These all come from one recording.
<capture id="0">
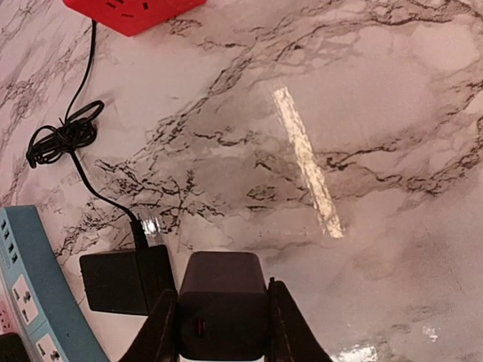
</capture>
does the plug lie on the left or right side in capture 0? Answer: Left
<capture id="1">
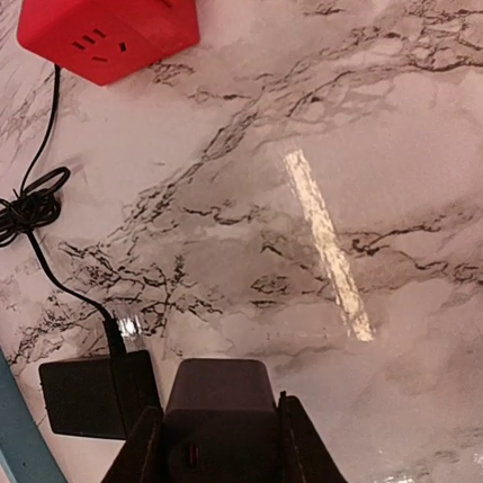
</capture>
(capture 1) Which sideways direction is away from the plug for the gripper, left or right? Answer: Right
